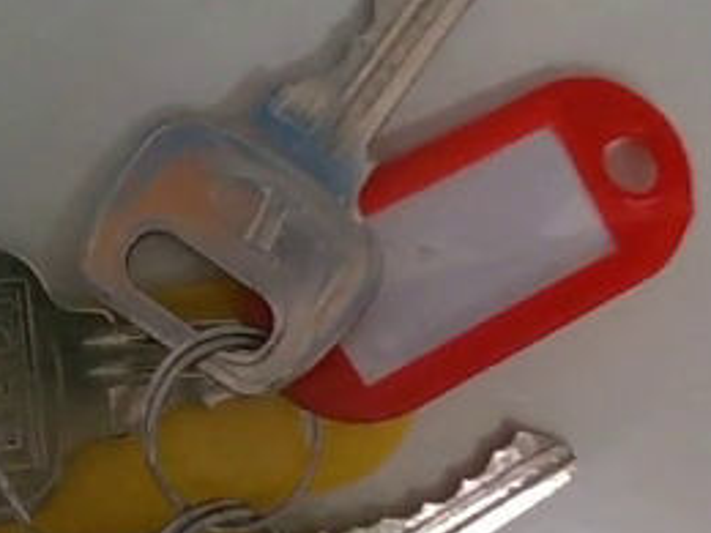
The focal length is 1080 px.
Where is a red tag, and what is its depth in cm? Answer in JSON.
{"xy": [518, 220], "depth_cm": 10.9}
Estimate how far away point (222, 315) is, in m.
0.099
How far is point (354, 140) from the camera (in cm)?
10.2
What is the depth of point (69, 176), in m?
0.095
